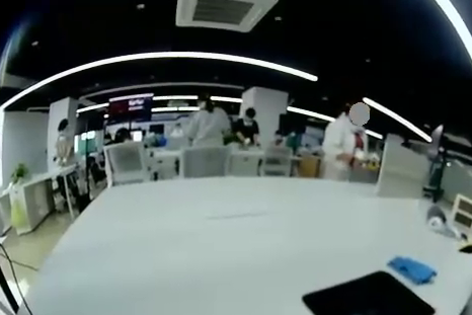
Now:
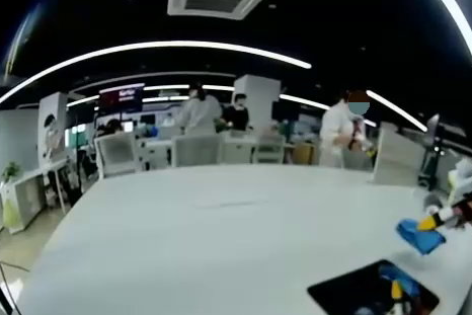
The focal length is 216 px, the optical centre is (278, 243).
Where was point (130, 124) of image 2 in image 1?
[139, 133]
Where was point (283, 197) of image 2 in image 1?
[286, 209]
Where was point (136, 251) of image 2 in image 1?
[142, 257]
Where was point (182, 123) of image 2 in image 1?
[191, 134]
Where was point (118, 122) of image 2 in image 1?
[127, 131]
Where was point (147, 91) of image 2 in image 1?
[156, 101]
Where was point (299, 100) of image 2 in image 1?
[306, 113]
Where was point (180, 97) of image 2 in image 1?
[189, 108]
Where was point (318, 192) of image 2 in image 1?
[321, 205]
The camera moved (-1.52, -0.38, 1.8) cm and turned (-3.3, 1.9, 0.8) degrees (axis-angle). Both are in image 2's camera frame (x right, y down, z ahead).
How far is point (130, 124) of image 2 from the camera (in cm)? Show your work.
Match in image 1: (139, 133)
Lens distortion: too large to triangulate
Depth ≈ 199.6 cm
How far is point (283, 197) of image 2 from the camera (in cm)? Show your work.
Match in image 1: (286, 209)
Lens distortion: small
Without the rotation = (286, 209) rotated by (3.3, -1.9, -0.8) degrees = (278, 196)
Disparity in x = 278 − 283 = -5 px, too small to triangulate
Depth ≈ 72.7 cm
